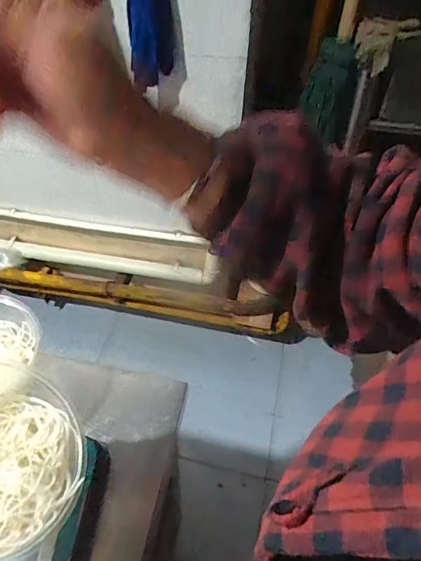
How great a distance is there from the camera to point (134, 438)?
57.3 cm

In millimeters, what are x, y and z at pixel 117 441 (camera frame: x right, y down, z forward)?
(-116, 201, 566)

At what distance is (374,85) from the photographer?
3.389 ft

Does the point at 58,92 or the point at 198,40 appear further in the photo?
the point at 198,40

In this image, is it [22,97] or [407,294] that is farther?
[407,294]

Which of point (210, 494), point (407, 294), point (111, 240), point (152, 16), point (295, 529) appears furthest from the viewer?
point (111, 240)

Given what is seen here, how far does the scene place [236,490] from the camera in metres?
1.285

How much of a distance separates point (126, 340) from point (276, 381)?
0.524 metres

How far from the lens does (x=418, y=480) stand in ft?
0.688

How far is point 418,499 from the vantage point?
207 mm

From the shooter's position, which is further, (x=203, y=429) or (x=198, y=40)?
(x=203, y=429)

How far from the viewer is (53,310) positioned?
1.684 m

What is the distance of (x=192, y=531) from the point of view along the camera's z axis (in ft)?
3.971

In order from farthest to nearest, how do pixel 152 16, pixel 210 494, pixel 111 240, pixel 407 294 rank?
pixel 111 240 → pixel 210 494 → pixel 152 16 → pixel 407 294

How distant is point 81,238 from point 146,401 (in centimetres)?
102.2

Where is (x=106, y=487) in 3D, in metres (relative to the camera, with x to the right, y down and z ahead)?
(-0.124, 0.246, 0.537)

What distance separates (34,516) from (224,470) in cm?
101.2

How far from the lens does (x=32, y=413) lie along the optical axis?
0.429m

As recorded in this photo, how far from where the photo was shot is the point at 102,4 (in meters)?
1.016

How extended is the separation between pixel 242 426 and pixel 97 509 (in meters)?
0.930

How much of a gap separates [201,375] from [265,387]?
0.671 ft

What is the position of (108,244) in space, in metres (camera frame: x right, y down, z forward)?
(-0.335, -0.116, 1.506)

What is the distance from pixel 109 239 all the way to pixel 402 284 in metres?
1.288
